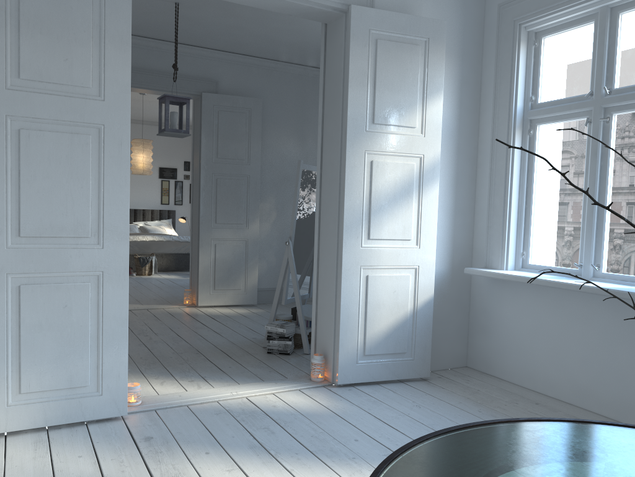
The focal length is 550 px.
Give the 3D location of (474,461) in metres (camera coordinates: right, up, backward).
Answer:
(0.39, -0.52, -1.35)

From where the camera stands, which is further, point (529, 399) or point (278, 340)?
point (278, 340)

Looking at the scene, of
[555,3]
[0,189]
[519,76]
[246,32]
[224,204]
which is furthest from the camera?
[224,204]

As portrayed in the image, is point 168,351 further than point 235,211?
No

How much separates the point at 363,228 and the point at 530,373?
1443 mm

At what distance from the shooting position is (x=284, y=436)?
269cm

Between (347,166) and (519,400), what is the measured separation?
1.76 m

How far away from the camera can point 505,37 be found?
3.65 metres

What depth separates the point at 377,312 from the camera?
3513 millimetres

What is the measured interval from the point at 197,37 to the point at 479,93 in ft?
9.98

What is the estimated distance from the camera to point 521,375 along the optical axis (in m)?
3.62

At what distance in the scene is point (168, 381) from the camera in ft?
11.4

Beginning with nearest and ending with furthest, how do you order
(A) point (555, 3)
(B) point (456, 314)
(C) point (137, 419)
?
(C) point (137, 419), (A) point (555, 3), (B) point (456, 314)

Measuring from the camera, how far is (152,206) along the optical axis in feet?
37.1

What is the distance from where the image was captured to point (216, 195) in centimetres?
608

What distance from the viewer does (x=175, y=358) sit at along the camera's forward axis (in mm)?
4016

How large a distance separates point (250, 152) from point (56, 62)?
3.64 metres

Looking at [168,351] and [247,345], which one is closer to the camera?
[168,351]

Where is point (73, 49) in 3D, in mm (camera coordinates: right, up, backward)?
(-1150, 934, -2590)

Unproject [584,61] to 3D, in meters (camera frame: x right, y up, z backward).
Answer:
(1.60, 1.12, -3.31)

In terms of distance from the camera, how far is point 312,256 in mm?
4694

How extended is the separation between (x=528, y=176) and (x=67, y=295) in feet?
9.43

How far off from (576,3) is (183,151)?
940 centimetres
